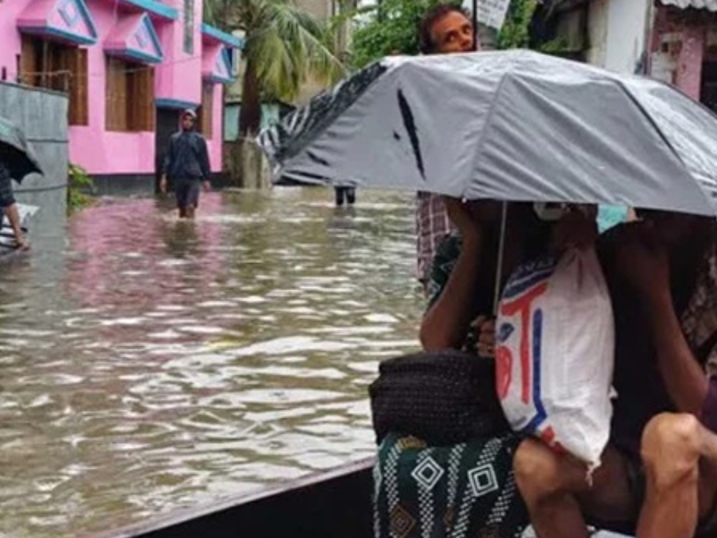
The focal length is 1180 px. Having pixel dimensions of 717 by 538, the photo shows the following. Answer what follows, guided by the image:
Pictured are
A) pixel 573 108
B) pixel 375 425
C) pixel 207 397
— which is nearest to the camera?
pixel 573 108

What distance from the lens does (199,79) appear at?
99.0 feet

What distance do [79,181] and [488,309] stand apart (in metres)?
19.1

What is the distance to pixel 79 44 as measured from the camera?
74.3 feet

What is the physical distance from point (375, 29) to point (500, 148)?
16356 mm

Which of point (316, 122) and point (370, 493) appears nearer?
point (316, 122)

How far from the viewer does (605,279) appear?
2.99 m

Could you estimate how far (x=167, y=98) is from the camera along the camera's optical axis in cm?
2791

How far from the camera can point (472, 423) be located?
9.88 feet

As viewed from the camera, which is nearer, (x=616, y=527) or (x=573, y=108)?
(x=573, y=108)

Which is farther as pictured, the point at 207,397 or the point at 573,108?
the point at 207,397

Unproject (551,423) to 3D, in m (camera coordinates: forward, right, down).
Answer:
(2.81, 0.46, 0.37)

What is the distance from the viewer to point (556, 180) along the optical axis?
2.43 metres

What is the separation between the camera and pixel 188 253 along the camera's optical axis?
13.8 m

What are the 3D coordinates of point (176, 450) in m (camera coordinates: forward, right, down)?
(5.62, -0.85, 0.86)

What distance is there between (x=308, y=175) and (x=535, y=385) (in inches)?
29.6

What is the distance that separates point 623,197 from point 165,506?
119 inches

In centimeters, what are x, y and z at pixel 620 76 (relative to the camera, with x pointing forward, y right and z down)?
(279, 62, -46)

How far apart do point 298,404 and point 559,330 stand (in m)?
3.89

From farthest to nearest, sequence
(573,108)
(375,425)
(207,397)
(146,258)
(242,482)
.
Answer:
(146,258) → (207,397) → (242,482) → (375,425) → (573,108)

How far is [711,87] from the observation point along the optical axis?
11.6 metres

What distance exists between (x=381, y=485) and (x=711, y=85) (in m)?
9.45

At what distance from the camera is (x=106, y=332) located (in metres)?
8.49
